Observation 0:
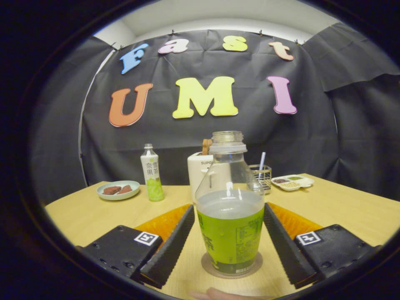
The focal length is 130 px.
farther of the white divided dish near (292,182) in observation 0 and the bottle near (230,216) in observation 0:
The white divided dish.
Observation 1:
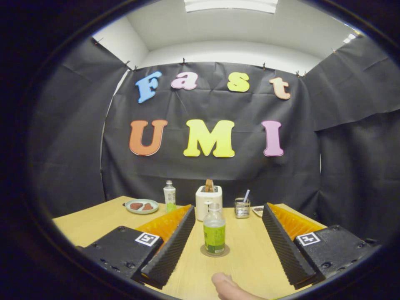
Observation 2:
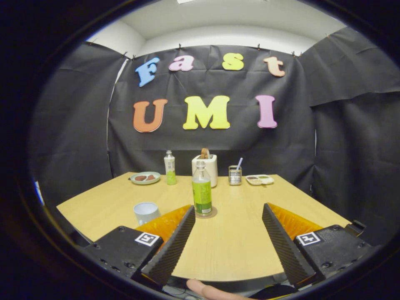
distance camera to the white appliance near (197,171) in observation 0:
36.0 centimetres.
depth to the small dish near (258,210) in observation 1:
61.8 centimetres.
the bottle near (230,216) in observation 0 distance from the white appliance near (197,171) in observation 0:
26.4 centimetres.
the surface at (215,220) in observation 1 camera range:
29.7 centimetres.
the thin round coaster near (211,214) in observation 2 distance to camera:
41.2 centimetres.
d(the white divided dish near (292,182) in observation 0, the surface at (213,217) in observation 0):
48.6 centimetres.
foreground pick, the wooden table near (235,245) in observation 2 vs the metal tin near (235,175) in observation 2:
The wooden table.
